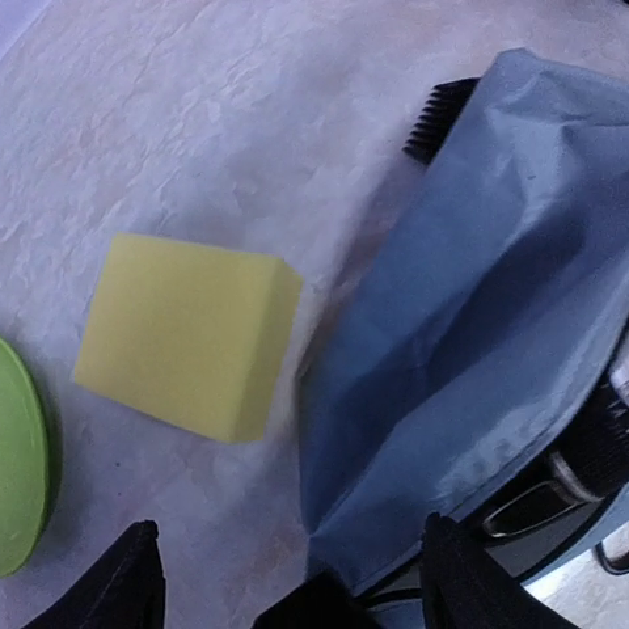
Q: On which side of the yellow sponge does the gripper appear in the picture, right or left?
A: right
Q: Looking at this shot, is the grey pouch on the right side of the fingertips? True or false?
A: true
